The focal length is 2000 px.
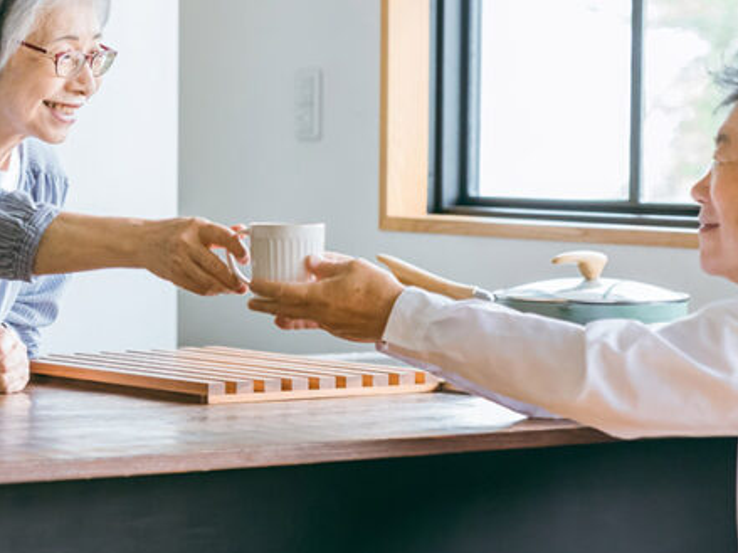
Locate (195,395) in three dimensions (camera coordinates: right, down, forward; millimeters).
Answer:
(-226, 156, 2605)

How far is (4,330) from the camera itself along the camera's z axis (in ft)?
9.16

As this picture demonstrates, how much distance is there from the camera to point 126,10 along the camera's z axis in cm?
444

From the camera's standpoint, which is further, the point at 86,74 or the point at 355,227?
the point at 355,227

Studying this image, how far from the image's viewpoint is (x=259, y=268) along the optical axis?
2343 mm

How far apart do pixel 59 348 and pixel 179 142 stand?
40.2 inches

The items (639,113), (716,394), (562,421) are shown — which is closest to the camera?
(716,394)

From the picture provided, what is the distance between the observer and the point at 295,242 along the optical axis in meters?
2.32

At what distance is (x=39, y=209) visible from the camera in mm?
2482

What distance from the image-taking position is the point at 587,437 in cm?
248

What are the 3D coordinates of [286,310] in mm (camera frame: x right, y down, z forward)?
(-96, 39, 2329)

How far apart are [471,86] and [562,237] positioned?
0.67 metres

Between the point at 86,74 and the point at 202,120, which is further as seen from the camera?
the point at 202,120

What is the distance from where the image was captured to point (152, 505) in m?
2.25

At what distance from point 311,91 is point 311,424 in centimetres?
256

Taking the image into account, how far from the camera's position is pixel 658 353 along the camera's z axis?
2103mm

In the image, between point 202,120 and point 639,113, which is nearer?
point 639,113

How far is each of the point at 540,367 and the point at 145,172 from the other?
2.45 meters

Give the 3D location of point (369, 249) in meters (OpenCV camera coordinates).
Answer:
(0.00, -0.06, 4.73)

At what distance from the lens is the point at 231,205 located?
5.07 m

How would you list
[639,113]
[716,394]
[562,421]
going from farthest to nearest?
[639,113], [562,421], [716,394]

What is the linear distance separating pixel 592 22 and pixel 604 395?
2473mm

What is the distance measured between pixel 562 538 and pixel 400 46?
2218 millimetres
